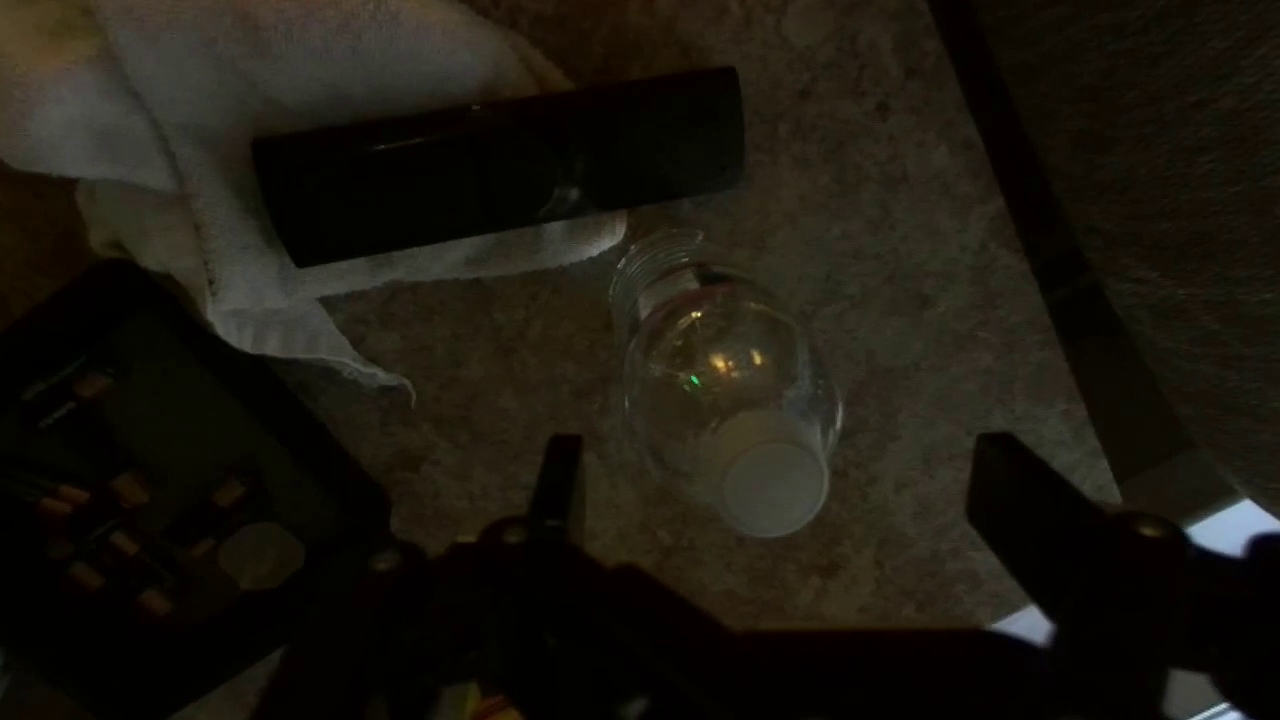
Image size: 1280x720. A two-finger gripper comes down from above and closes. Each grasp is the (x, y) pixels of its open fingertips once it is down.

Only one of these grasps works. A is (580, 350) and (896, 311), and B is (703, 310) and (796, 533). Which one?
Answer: B

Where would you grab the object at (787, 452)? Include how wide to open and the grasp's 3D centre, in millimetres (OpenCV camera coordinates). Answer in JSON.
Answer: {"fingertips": [[604, 475], [904, 423]], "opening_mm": 81, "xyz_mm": [30, 23, 196]}

